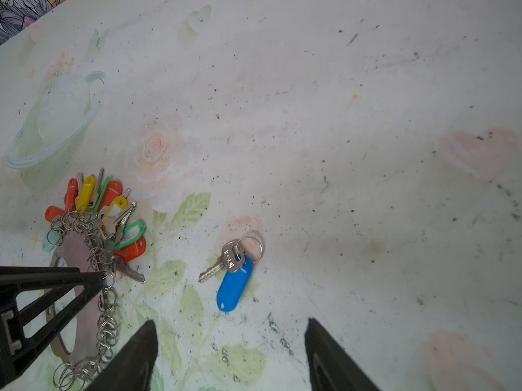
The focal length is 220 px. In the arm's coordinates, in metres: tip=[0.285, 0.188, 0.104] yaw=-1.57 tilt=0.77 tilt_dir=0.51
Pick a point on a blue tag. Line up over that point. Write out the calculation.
Blue tag: at (235, 280)
Going straight down, the gripper lands at: (278, 292)
Gap right in the image ≈ -0.035 m
Gap up in the image ≈ 0.008 m
Image right, in the arm's axes = (cos(yaw), sin(yaw)) = (cos(-1.57), sin(-1.57)) = (0.001, -1.000)
Image up, in the arm's axes = (-sin(yaw), cos(yaw)) = (1.000, 0.001)
Move = gap right × image right + gap up × image up = -0.035 × (0.001, -1.000) + 0.008 × (1.000, 0.001) = (0.008, 0.035) m
Target = tip + move = (0.285, 0.188) + (0.008, 0.035) = (0.293, 0.223) m
Length of the move = √(0.008² + 0.035²) = 0.036 m
Lined up to begin with (within 0.02 m)? 0.036 ≥ 0.02, so no
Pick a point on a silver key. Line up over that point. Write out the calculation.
Silver key: at (120, 265)
Going straight down, the gripper lands at: (278, 292)
Gap right in the image ≈ -0.182 m
Gap up in the image ≈ 0.017 m
Image right, in the arm's axes = (cos(yaw), sin(yaw)) = (cos(-1.57), sin(-1.57)) = (0.001, -1.000)
Image up, in the arm's axes = (-sin(yaw), cos(yaw)) = (1.000, 0.001)
Move = gap right × image right + gap up × image up = -0.182 × (0.001, -1.000) + 0.017 × (1.000, 0.001) = (0.017, 0.182) m
Target = tip + move = (0.285, 0.188) + (0.017, 0.182) = (0.302, 0.370) m
Length of the move = √(0.017² + 0.182²) = 0.183 m
Lined up to begin with (within 0.02 m)? 0.183 ≥ 0.02, so no
